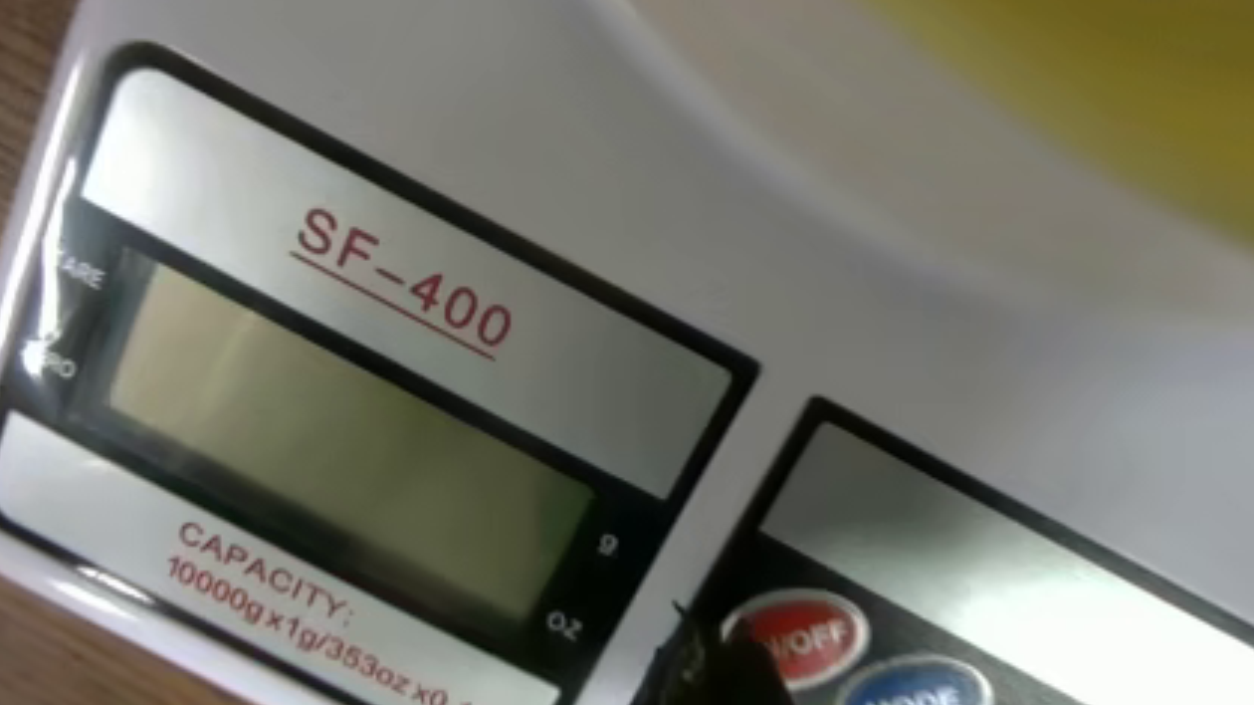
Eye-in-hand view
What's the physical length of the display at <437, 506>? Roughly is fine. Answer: Roughly 0.05 meters
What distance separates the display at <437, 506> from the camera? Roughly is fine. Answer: Roughly 0.10 meters
